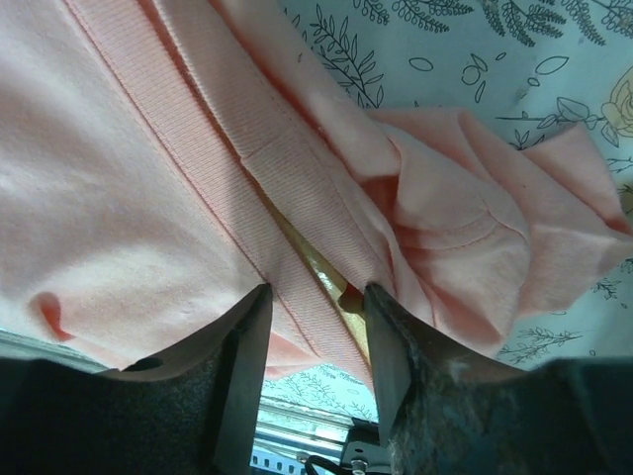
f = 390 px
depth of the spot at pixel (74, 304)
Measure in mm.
164 millimeters
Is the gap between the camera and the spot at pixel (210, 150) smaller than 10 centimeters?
no
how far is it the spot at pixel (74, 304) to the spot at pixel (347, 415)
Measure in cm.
19.3 centimeters
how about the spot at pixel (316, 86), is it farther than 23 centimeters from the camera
no
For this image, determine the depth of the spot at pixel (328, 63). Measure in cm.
13.3 centimeters
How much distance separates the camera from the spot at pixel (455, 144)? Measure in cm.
13.1 centimeters
